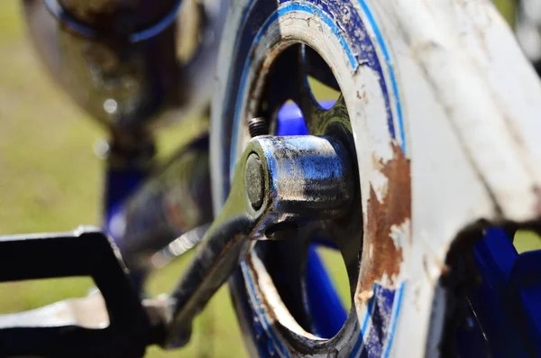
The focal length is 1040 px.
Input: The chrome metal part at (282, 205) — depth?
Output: 29.3 cm
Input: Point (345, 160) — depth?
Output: 29.4 cm
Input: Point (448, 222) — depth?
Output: 24.3 cm
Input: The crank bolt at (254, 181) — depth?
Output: 30.4 cm
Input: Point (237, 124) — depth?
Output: 35.2 cm
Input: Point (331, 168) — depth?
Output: 29.4 cm
